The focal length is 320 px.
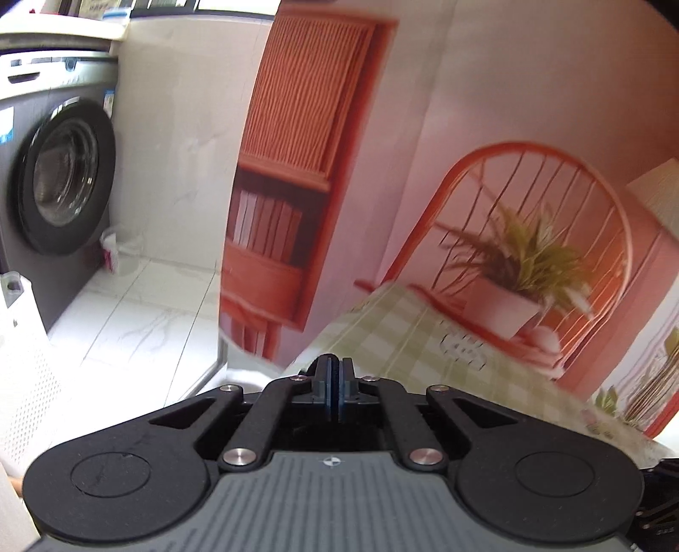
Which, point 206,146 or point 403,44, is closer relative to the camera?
point 403,44

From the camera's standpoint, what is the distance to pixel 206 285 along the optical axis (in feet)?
3.68

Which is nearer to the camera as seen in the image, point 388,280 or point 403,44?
point 403,44

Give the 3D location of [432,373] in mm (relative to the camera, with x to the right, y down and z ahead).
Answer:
(115, 99, 342)

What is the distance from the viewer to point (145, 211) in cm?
102.0

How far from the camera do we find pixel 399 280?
1.696ft

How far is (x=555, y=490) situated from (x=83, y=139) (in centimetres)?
115.9

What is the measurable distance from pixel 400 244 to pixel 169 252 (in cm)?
99.6

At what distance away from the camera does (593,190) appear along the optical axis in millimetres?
329

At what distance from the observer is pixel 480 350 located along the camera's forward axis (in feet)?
1.32

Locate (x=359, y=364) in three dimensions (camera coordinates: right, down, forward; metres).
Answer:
(0.028, 0.080, 0.325)

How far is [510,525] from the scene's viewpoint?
0.04 m

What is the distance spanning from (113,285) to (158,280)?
0.604ft

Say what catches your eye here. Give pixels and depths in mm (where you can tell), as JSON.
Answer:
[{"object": "pink backdrop", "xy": [487, 85], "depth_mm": 328}, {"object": "washing machine", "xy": [59, 178]}]

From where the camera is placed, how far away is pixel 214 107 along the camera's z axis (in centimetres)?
84.9

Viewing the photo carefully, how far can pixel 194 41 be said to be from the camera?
712 mm

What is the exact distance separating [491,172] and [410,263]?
196 millimetres

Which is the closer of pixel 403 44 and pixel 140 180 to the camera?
pixel 403 44
